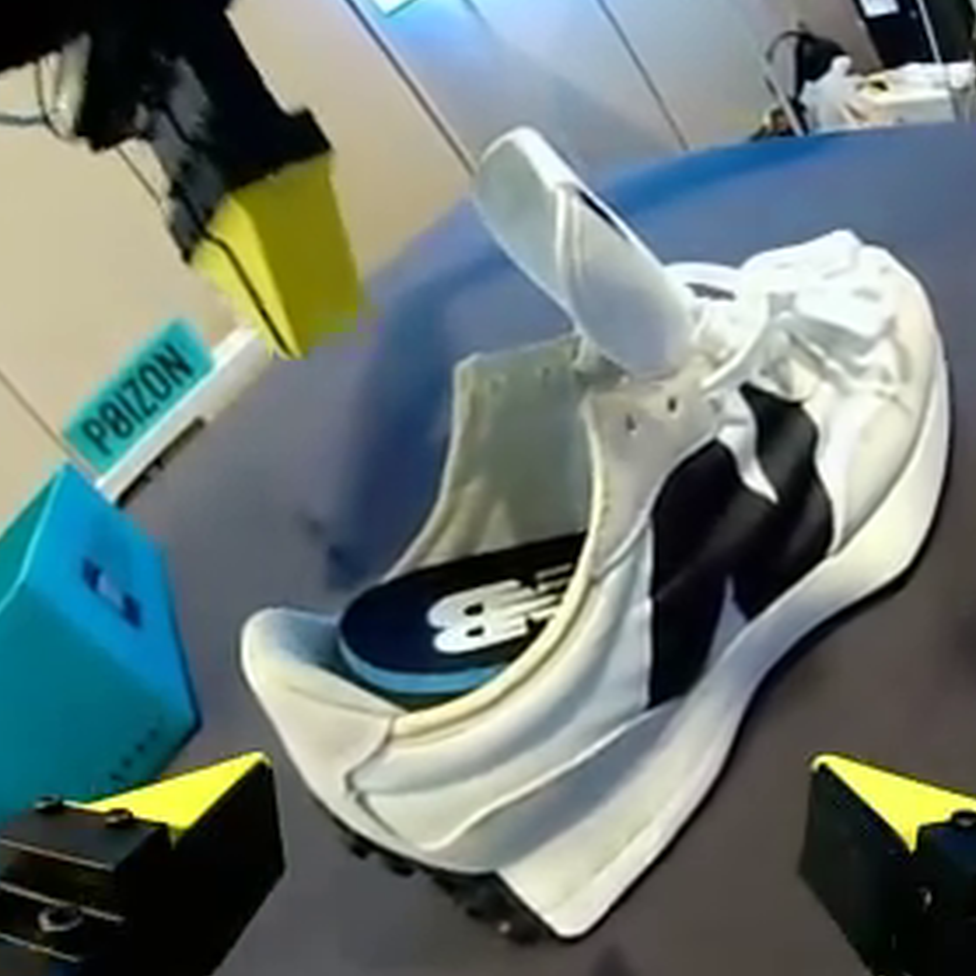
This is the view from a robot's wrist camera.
If the hand sits mid-frame, which side of it, left or right, has less room to spare because of the teal shoebox?

Left

Excluding the object nearer the right edge of the view, which one remains, the shoe or the teal shoebox?

The teal shoebox

If the arm carries something sideways from the shoe to the tongue, which direction does it move across the picture, left or right?

Left

